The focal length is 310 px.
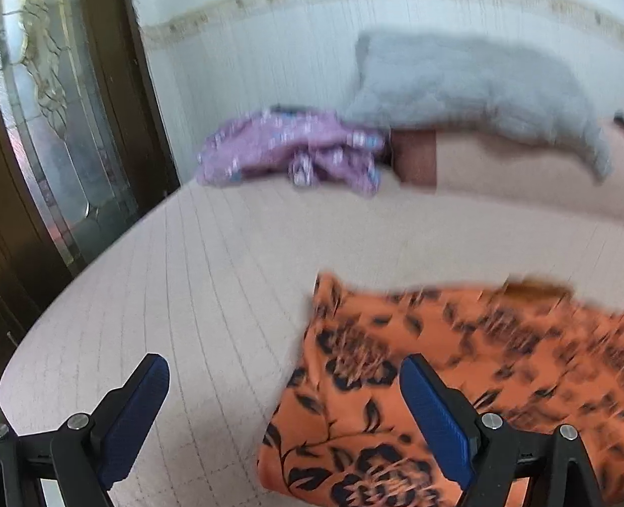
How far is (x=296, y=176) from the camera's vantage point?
622 mm

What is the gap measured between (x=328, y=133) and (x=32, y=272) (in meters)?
0.84

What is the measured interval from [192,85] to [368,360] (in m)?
1.16

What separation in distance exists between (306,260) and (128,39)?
1.08 m

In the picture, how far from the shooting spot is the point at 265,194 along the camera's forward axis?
0.63 meters

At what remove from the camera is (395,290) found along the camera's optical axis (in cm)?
36.9

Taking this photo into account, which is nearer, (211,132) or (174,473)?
(174,473)

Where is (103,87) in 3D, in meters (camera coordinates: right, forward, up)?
(-0.670, 0.741, 0.569)

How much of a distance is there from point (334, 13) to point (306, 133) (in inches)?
19.97

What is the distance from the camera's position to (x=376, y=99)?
564 millimetres

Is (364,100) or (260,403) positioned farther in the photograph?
(364,100)

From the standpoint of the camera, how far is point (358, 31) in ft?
2.45

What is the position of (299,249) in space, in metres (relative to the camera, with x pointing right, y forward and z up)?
(-0.019, 0.461, 0.006)

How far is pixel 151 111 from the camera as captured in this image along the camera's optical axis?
3.154ft

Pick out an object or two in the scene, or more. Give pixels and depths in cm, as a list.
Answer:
- crumpled lilac patterned garment (289,152): 61.8 cm

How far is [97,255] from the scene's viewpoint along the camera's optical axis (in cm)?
82.8

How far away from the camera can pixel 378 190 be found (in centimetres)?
62.1
